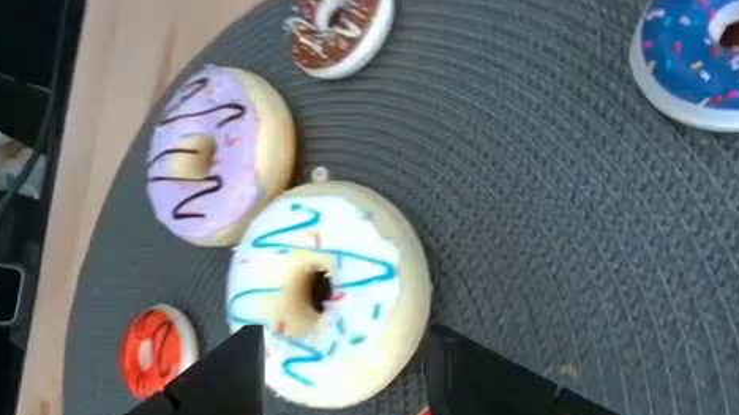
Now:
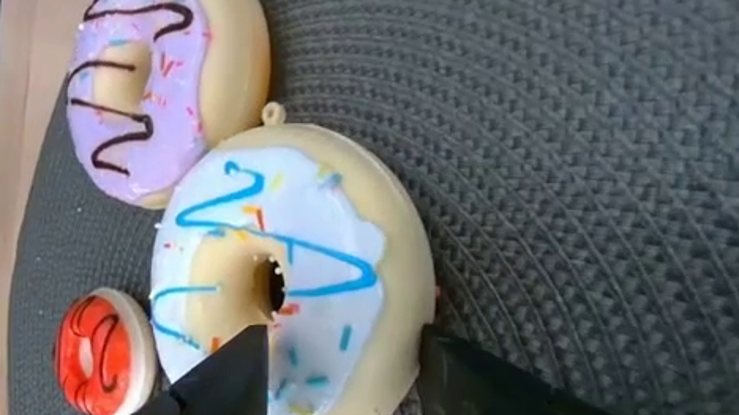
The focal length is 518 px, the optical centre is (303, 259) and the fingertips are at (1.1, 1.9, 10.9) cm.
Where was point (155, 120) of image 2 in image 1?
[225, 178]
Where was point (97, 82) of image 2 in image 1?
[173, 163]
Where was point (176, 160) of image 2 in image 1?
[242, 205]
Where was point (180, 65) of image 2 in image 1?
[240, 140]
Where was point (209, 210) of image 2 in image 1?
[278, 236]
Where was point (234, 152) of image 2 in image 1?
[295, 198]
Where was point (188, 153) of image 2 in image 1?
[251, 201]
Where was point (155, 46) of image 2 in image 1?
[219, 131]
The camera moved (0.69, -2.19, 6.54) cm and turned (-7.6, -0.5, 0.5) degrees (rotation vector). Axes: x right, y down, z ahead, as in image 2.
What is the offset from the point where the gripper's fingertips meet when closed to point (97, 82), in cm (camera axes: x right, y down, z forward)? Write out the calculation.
In image 1: (173, 163)
Lens distortion: small
Corrected for the turn = (173, 163) rotated by (7.6, 0.5, -0.5) degrees = (172, 91)
Shift in x = 172 - 97 = 75 px
Pixels from centre = 172 - 303 = -131 px
Depth = (focal length · move right - pixels from centre · move ahead) / shift = (518 · 0.69 - (-131) · 6.54) / 75 = (357.42 - (-856.74)) / 75 = 1214.16 / 75 = 16.2 cm
Right of the camera = (x - centre x) · depth / focal length = (97 - 303) · 16.2 / 518 = -6.4 cm
Down from the camera = (y - centre y) · depth / focal length = (82 - 259) · 16.2 / 518 = -5.5 cm
Offset = (right, down, depth) - fingertips = (-6.4, -5.5, 16.2) - (1.1, 1.9, 10.9) = (-7.5, -7.4, 5.3) cm
Would the fingertips close on that exact spot? no
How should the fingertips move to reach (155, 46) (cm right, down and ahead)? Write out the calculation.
In image 1: (219, 131)
Lens distortion: small
Corrected for the turn = (219, 131) rotated by (7.6, 0.5, -0.5) degrees = (219, 56)
Shift in x = 219 - 155 = 64 px
Pixels from centre = 219 - 303 = -84 px
Depth = (focal length · move right - pixels from centre · move ahead) / shift = (518 · 0.69 - (-84) · 6.54) / 64 = (357.42 - (-549.36)) / 64 = 906.78 / 64 = 14.2 cm
Right of the camera = (x - centre x) · depth / focal length = (155 - 303) · 14.2 / 518 = -4.1 cm
Down from the camera = (y - centre y) · depth / focal length = (46 - 259) · 14.2 / 518 = -5.8 cm
Offset = (right, down, depth) - fingertips = (-4.1, -5.8, 14.2) - (1.1, 1.9, 10.9) = (-5.2, -7.7, 3.3) cm
Would the fingertips close on that exact spot? no
